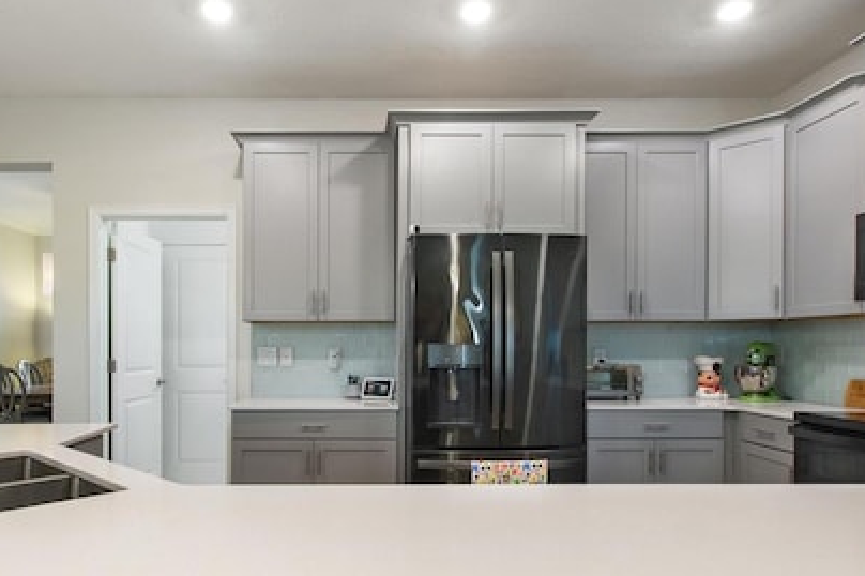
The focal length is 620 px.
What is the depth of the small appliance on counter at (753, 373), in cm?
362.5
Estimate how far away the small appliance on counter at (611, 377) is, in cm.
364.1
